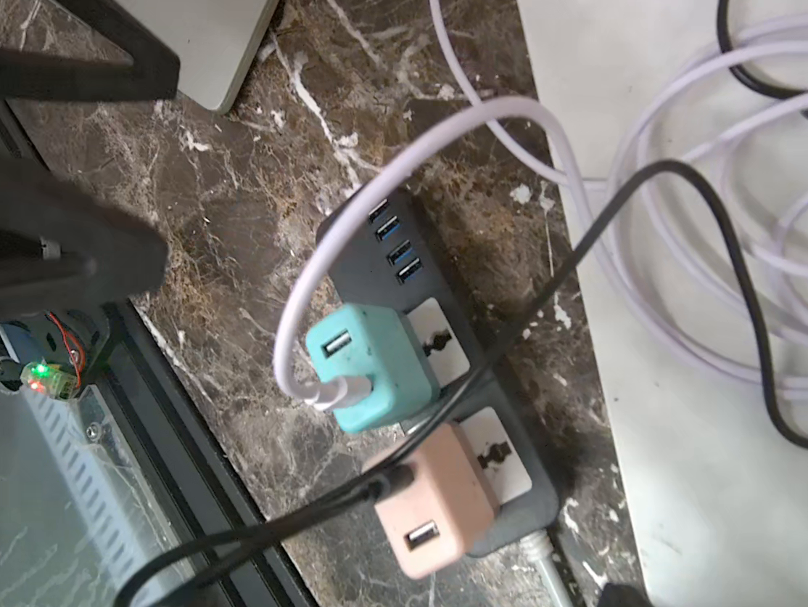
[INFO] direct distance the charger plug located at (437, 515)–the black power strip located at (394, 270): 101 mm
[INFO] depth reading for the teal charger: 173 mm
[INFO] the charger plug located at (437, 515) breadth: 42 mm
